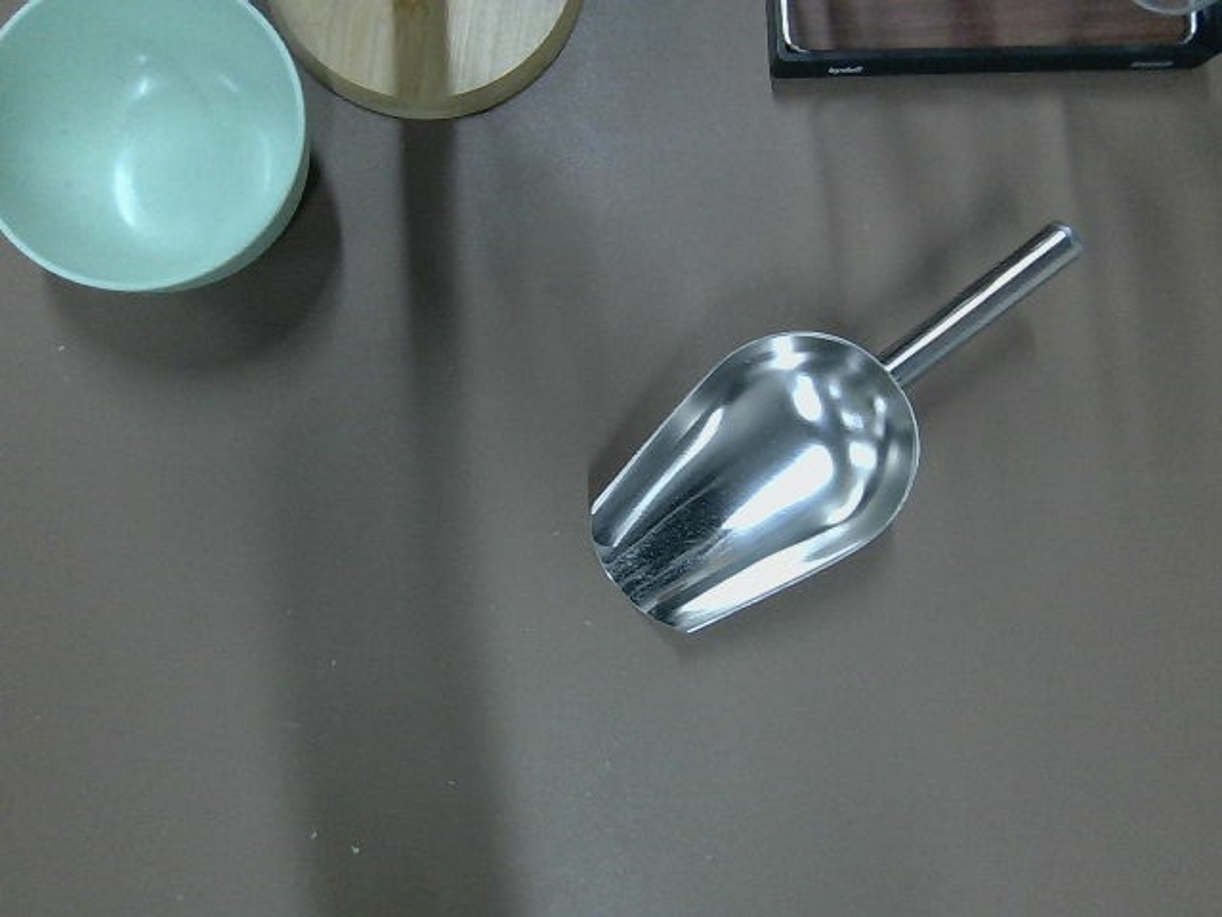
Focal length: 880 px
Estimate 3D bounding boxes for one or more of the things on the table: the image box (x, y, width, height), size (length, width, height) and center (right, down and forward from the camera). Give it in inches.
1. metal scoop: [592, 224, 489, 408]; [9.2, 3.8, 2.1]; [3.8, -0.7, 15.2] in

